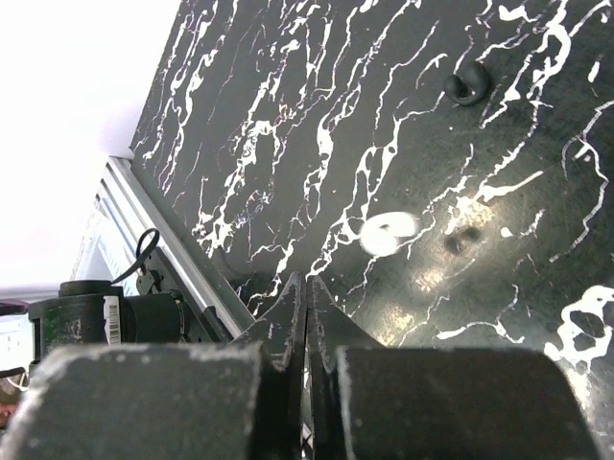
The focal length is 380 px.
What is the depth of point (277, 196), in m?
0.345
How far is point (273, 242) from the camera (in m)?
0.346
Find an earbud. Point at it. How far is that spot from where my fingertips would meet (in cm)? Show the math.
Where the fingertips would meet: at (306, 283), depth ≈ 14.9 cm
Earbud: at (465, 91), depth ≈ 23.7 cm
Forward = object depth - fingertip depth = 23.7 - 14.9 = 8.8 cm
Right of the fingertips ≈ 10.0 cm
Down from the fingertips ≈ -11.0 cm
Straight-line distance = sqrt(forward^2 + right^2 + down^2) = sqrt(8.8^2 + 10.0^2 + (-11.0)^2) = 17.3 cm
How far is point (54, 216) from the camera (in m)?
0.589
